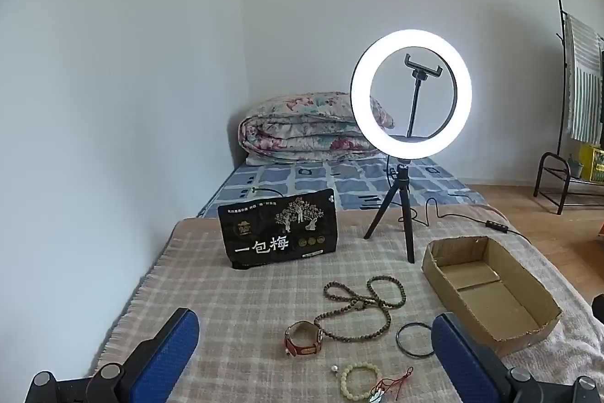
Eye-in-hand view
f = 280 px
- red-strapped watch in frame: yes
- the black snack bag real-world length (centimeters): 23.8
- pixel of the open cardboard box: [492, 296]
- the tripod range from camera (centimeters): 57.0
